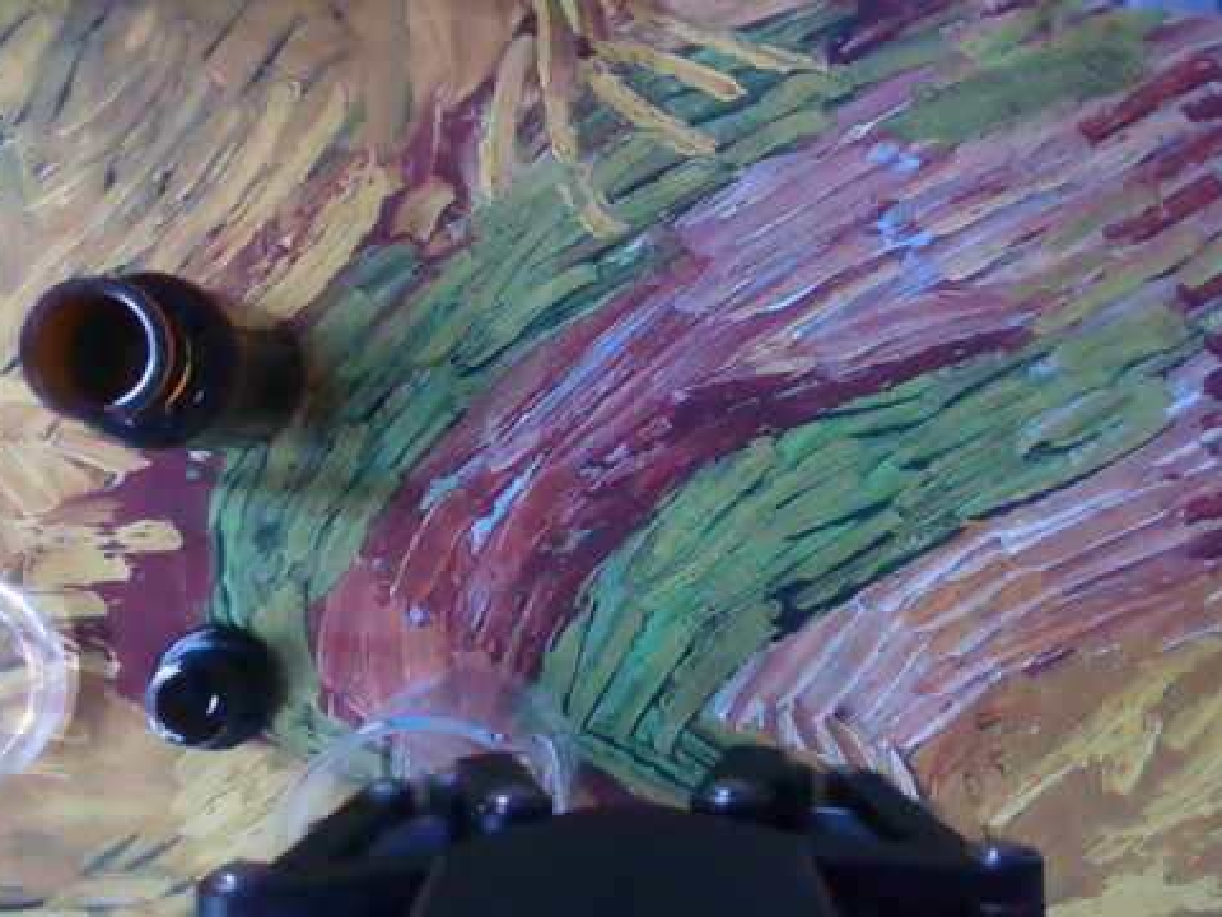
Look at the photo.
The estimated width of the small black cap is 43 mm.
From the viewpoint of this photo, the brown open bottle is 339 mm away.
